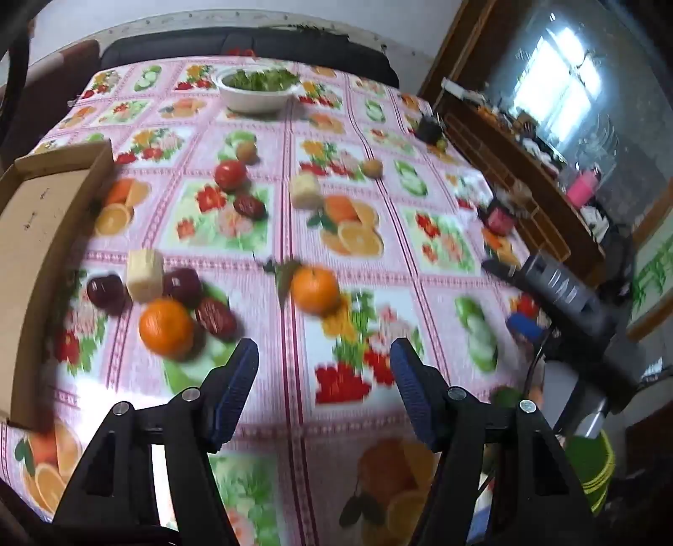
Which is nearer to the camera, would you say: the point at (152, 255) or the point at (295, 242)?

The point at (152, 255).

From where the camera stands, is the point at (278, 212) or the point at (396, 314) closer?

The point at (396, 314).

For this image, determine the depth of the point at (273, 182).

0.266 metres.

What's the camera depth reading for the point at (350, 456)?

0.136 metres.

